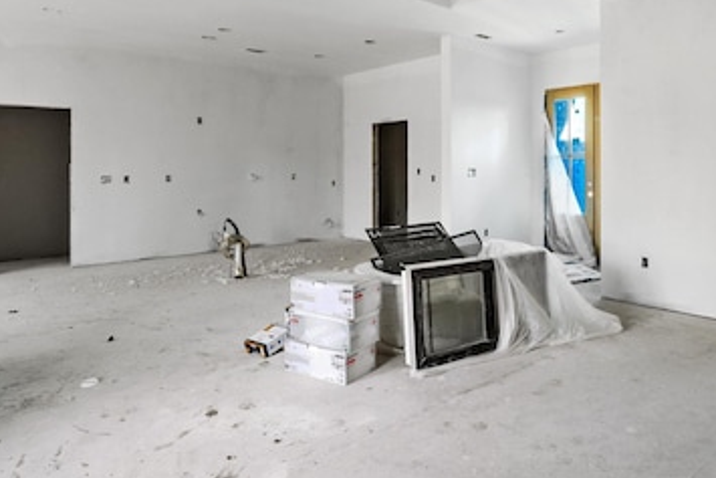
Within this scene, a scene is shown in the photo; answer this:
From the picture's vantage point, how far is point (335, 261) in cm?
732

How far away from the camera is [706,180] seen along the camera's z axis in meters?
4.17

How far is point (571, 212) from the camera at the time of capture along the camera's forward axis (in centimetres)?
712

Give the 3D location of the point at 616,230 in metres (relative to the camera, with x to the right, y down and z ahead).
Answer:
(2.30, -0.07, 4.84)

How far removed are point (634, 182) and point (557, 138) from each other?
106 inches

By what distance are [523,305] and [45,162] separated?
7.26m

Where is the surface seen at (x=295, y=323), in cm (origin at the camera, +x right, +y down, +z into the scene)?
(-33, 47, 348)

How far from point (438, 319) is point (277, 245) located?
19.4 ft

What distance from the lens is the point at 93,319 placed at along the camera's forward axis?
498cm

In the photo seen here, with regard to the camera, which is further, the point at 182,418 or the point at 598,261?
the point at 598,261

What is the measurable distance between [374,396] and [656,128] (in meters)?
3.26

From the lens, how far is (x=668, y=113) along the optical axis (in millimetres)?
4372

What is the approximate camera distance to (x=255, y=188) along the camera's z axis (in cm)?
905

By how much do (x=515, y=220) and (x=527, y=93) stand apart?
173 cm

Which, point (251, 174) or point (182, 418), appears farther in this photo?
point (251, 174)

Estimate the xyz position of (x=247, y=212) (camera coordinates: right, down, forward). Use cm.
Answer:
(-159, -44, 901)

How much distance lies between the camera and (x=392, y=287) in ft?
12.4

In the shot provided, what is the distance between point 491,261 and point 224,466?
6.35 feet

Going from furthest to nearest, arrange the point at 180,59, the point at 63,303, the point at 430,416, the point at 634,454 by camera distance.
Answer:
the point at 180,59 > the point at 63,303 > the point at 430,416 > the point at 634,454

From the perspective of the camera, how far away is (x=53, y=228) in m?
8.66

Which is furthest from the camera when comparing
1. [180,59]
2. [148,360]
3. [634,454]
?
[180,59]

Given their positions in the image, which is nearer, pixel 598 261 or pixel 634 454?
pixel 634 454

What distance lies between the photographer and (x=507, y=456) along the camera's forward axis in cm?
241
